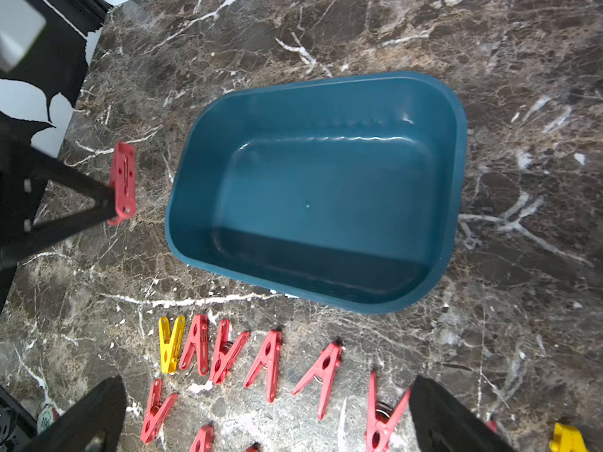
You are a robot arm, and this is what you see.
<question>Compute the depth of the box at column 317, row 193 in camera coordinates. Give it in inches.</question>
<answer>11.5 inches</answer>
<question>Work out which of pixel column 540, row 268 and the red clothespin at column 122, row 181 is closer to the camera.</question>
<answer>The red clothespin at column 122, row 181</answer>
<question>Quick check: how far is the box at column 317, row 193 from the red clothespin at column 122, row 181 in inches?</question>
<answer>6.8 inches</answer>
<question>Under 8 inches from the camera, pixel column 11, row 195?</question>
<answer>Yes</answer>
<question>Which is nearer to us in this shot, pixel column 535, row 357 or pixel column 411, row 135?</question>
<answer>Pixel column 535, row 357</answer>
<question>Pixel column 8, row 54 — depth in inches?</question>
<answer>5.2 inches</answer>
